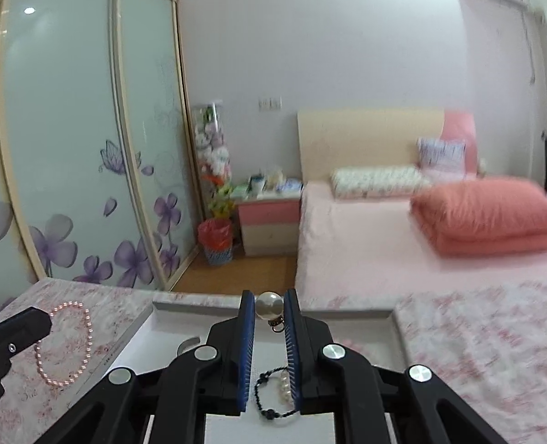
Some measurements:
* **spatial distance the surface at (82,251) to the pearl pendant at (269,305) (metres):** 1.301
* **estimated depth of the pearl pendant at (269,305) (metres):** 0.116
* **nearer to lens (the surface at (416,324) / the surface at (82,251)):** surface at (416,324)
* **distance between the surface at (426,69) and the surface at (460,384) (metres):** 2.342
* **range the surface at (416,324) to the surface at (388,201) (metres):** 1.437
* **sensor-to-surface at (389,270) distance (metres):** 0.986
